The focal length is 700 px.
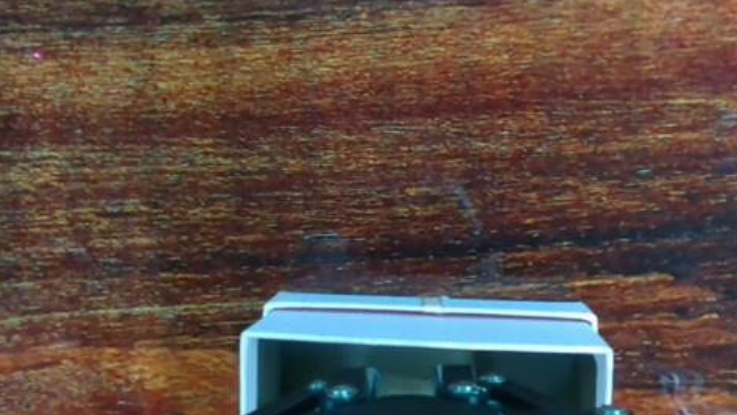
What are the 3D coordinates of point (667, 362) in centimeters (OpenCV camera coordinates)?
(14.9, 7.7, 34.6)

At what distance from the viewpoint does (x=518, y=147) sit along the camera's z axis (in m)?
0.345

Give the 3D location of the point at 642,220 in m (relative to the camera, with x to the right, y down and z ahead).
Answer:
(0.136, 0.007, 0.342)

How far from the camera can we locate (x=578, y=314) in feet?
1.041

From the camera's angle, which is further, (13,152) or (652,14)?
(13,152)

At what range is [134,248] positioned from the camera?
36.6 cm

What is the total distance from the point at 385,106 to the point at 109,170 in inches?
5.63

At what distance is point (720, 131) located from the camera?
1.101 feet

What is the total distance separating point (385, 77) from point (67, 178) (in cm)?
16.9

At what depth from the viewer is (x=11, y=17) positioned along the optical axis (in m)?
0.363

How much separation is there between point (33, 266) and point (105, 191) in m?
0.054

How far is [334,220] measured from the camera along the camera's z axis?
35.6 centimetres

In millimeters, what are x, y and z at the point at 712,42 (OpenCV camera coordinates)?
(167, -80, 333)

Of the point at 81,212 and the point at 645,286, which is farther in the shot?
the point at 81,212

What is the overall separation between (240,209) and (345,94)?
0.258ft

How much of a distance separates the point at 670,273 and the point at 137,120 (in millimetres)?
277

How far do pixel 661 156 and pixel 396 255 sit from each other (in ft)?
0.457

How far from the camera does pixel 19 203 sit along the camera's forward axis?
1.212ft

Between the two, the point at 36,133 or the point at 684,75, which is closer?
the point at 684,75

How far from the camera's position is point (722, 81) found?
0.334 meters

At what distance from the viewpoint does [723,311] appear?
34.2 centimetres
